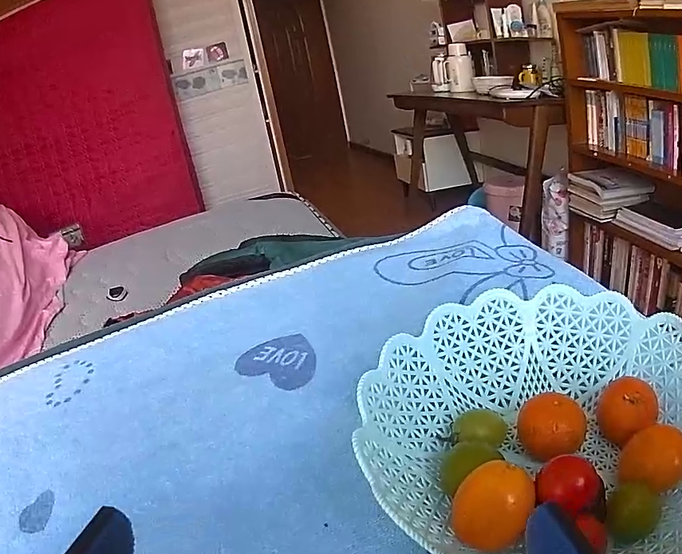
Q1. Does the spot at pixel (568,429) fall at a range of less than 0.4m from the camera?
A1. yes

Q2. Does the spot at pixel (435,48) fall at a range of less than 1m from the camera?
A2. no

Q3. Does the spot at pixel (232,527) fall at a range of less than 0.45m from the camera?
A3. yes

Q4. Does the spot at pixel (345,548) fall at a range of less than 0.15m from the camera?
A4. no

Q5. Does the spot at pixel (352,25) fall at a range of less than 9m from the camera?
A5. yes

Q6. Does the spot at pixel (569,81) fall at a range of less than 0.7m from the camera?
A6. no

